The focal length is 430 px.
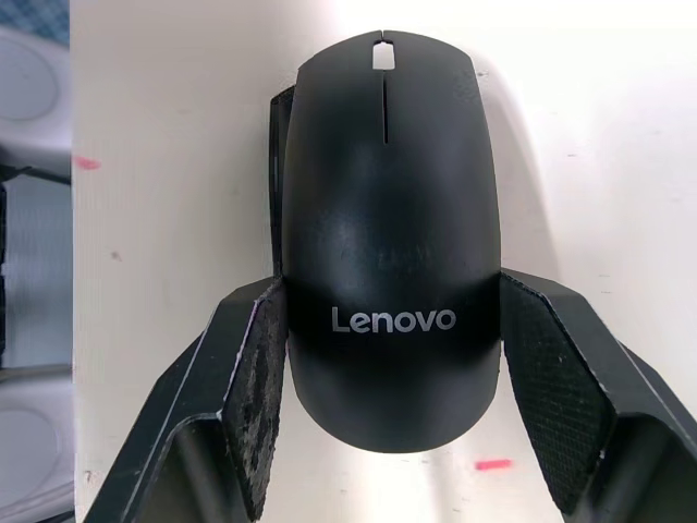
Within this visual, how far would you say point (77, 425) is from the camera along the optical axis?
0.132m

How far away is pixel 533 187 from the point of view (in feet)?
0.446

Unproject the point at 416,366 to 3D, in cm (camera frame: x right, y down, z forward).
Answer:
(1.4, 2.1, 8.6)

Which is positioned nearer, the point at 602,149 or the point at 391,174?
the point at 391,174

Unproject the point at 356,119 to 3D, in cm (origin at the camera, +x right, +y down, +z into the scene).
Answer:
(0.2, -3.3, 9.8)

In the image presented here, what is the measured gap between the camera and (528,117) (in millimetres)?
138

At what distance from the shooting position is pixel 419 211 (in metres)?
0.090

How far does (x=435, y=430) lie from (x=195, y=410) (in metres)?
0.055

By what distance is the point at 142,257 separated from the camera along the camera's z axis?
136 millimetres

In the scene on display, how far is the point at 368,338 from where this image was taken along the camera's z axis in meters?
0.087

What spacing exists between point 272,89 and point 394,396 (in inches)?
4.21

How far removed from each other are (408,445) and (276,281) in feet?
0.148

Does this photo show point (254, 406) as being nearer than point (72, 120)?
Yes

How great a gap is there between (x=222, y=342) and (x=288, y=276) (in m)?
0.037

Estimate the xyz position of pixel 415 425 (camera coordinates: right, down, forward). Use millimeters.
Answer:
(14, 34, 89)

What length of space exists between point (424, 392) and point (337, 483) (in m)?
0.058

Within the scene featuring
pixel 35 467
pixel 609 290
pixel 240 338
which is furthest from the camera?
pixel 35 467

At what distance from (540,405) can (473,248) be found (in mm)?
34

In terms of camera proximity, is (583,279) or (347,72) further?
(583,279)

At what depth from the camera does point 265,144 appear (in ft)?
0.457

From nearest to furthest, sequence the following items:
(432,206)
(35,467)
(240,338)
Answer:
(240,338)
(432,206)
(35,467)

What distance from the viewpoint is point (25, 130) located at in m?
0.281

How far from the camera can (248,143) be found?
140 millimetres
